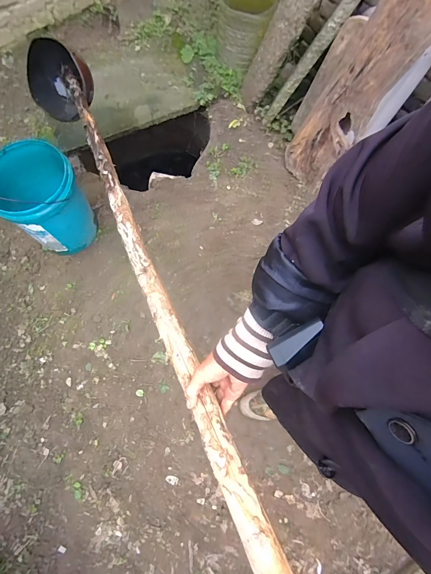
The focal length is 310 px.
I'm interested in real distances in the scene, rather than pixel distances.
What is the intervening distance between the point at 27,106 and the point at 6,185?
652mm

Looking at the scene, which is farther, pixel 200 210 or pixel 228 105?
pixel 228 105

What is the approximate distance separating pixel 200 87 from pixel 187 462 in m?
1.647

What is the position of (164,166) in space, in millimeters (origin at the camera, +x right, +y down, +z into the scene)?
(-389, -887, 2300)

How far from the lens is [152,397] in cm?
108.2

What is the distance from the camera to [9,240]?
1.282m

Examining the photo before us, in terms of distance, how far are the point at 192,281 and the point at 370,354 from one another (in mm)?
1074

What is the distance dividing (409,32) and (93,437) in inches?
63.39

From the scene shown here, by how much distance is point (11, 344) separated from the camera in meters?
1.114

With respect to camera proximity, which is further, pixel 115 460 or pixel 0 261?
pixel 0 261

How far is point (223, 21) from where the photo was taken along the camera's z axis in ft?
4.638

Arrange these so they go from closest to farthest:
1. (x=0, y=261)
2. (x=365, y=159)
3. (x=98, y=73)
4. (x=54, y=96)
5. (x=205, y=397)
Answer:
(x=365, y=159)
(x=205, y=397)
(x=54, y=96)
(x=0, y=261)
(x=98, y=73)

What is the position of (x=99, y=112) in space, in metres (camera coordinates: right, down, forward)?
(-0.532, -0.786, 1.387)

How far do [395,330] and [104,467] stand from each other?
111.7cm

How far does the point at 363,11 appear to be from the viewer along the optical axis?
4.035 feet

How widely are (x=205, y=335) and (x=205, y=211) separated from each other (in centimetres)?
55.0

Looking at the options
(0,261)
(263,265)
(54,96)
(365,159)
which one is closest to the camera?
(365,159)

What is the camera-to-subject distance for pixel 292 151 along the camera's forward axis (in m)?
1.380

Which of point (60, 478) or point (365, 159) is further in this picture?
point (60, 478)

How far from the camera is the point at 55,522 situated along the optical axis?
93.4 centimetres

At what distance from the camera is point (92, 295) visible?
1.230 m

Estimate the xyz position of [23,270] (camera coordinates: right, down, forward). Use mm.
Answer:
(-811, -67, 1238)

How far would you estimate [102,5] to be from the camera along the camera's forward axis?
1.470 meters
